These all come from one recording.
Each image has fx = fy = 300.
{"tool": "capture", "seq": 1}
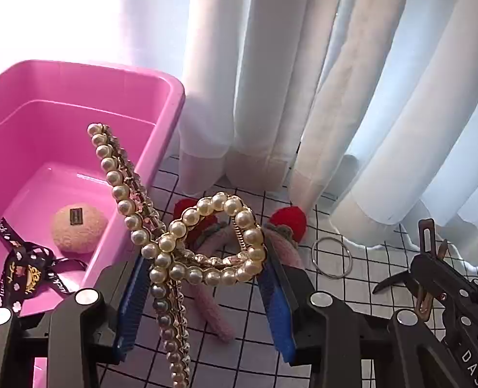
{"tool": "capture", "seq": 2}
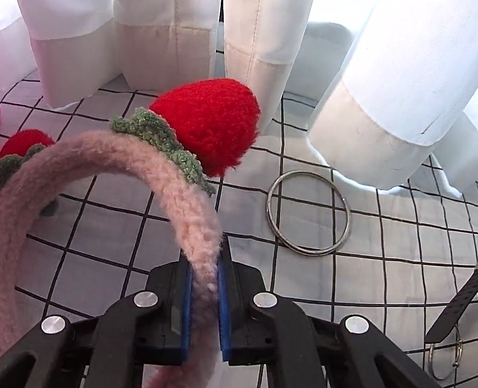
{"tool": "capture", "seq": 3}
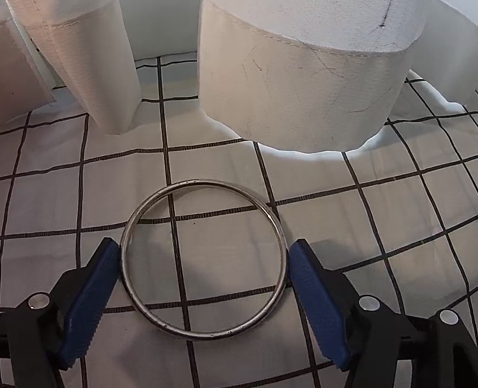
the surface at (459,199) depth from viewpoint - 6.0 in
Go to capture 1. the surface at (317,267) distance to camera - 16.9 in
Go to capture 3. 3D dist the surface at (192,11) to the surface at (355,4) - 5.2 in
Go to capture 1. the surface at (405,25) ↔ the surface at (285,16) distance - 6.8 in
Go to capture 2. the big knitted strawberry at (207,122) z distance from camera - 5.7 in
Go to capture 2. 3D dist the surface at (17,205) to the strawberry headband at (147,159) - 3.3 in
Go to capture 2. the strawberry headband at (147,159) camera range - 4.9 in
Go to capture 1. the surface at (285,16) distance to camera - 11.6 in
